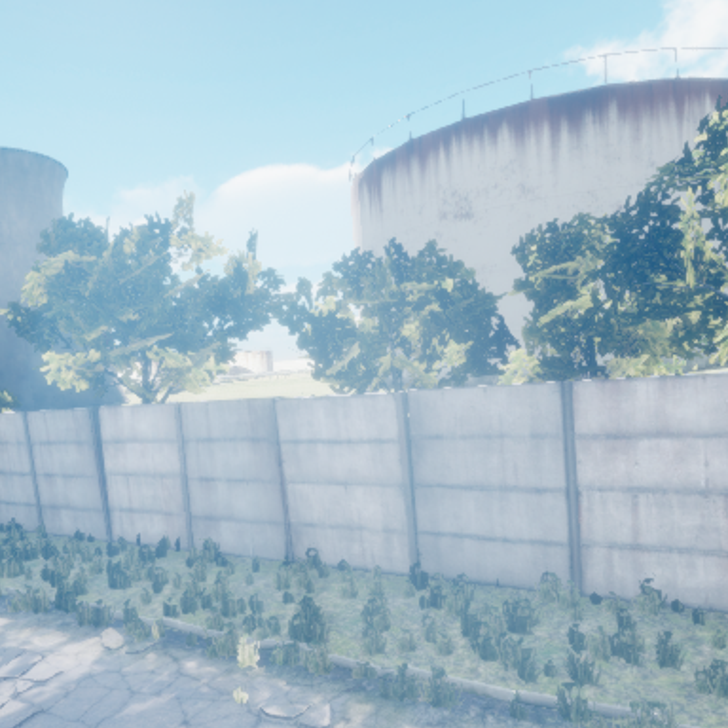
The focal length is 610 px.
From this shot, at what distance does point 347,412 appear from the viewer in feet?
40.5

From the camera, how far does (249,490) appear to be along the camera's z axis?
1363cm

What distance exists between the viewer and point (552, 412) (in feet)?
36.2

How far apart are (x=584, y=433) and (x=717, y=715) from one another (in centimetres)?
452

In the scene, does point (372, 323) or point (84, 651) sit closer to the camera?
point (84, 651)

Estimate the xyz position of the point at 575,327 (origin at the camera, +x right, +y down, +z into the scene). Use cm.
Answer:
(441, -72, 1400)

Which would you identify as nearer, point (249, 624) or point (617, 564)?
point (249, 624)

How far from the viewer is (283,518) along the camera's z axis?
523 inches

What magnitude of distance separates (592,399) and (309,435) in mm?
5355

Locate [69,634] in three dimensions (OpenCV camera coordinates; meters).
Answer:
(-5.24, 4.81, 9.80)

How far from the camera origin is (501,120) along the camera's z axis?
7296 cm

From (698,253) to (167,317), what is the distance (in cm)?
1268

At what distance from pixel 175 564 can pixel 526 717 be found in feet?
29.2

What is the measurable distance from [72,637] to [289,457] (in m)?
5.50

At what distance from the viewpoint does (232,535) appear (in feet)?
45.5

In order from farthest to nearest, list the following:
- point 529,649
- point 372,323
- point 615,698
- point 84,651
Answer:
point 372,323, point 84,651, point 529,649, point 615,698

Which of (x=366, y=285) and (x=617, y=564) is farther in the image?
(x=366, y=285)

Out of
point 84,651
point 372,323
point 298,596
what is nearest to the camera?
point 84,651

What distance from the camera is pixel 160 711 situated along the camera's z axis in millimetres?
7403

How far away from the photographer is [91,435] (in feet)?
50.7

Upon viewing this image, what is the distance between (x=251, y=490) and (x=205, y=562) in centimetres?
191

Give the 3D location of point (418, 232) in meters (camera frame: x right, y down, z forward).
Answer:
(6.07, -16.08, 79.00)

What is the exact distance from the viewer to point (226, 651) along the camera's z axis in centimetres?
885
